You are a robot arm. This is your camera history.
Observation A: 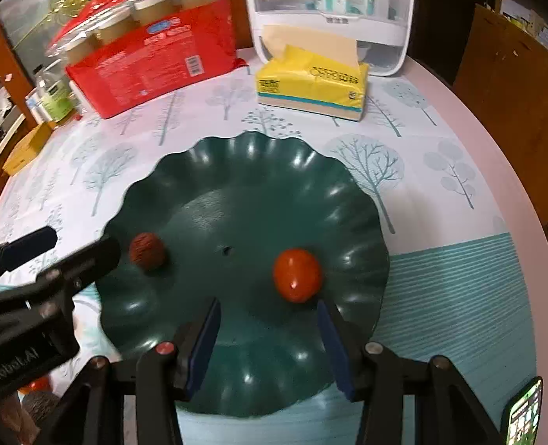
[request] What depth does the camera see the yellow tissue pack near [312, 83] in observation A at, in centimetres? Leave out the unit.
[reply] 24.2
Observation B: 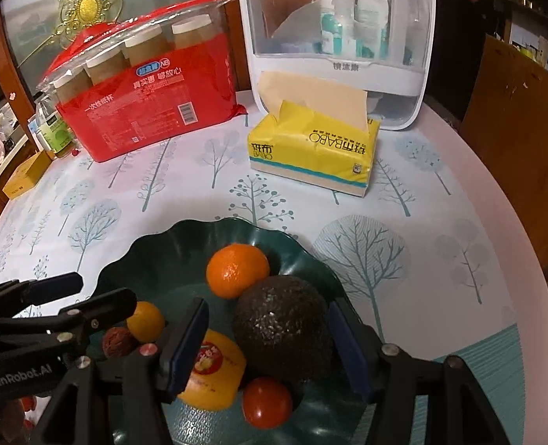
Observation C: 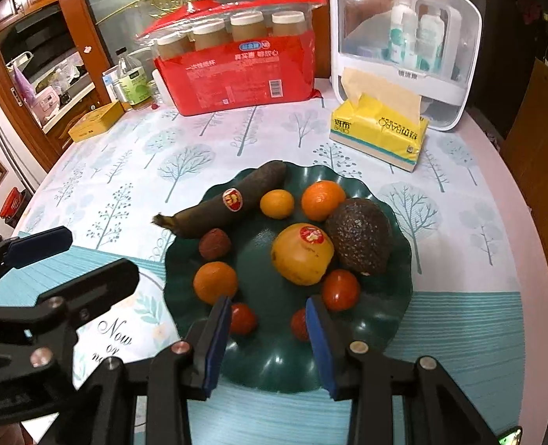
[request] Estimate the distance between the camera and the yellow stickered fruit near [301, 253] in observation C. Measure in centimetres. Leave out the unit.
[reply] 17.9
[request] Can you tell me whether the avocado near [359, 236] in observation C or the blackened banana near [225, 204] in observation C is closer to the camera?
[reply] avocado
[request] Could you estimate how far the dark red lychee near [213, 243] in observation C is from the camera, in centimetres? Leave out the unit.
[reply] 22.4
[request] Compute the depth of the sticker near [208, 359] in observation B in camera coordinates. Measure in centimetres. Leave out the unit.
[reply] 10.7
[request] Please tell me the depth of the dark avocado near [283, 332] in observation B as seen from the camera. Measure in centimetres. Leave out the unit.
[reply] 11.7
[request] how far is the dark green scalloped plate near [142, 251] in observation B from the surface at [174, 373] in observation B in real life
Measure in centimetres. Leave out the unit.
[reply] 16.1
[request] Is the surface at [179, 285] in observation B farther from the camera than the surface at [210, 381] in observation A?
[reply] yes
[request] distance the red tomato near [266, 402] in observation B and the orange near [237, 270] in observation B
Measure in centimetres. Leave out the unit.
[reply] 8.7
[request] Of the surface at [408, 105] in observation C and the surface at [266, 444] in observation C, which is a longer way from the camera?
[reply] surface at [408, 105] in observation C
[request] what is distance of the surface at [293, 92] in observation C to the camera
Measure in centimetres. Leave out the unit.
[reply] 40.7
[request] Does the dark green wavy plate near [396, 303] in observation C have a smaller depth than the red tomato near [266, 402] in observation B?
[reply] no
